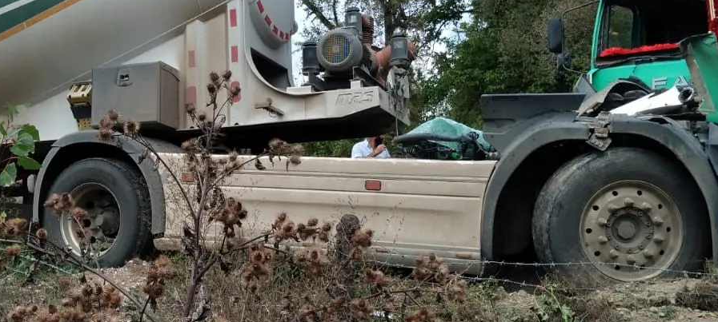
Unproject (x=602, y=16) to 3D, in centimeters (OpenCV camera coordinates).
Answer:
(190, -115, 728)

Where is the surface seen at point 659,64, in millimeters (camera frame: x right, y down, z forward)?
(2117, -691, 6614)

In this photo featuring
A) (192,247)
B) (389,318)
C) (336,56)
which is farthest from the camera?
(336,56)

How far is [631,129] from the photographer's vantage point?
16.6 feet

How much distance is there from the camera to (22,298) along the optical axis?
15.0 feet

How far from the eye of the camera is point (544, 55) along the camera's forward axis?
16.8 metres

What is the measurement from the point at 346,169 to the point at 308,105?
3.39 feet

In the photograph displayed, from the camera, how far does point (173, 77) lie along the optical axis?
6585 millimetres

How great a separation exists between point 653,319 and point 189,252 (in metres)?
2.80

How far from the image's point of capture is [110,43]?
6.69 meters

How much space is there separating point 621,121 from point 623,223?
1.84ft

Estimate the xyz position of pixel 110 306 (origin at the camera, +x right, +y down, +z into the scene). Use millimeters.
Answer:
(-694, 408, 2437)

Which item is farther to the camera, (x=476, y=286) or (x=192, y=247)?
(x=476, y=286)

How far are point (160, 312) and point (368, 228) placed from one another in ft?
5.92

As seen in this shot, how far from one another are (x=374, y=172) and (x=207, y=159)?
2.79 meters

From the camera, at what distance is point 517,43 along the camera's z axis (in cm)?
1773

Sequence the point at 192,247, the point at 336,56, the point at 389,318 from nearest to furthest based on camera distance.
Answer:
the point at 192,247 → the point at 389,318 → the point at 336,56

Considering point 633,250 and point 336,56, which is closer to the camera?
point 633,250

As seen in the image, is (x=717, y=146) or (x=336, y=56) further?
(x=336, y=56)

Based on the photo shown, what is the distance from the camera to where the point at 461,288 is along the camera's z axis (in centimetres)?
271

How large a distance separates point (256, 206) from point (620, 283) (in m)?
2.24

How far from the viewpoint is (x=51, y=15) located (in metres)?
6.60

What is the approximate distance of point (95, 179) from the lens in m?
6.33
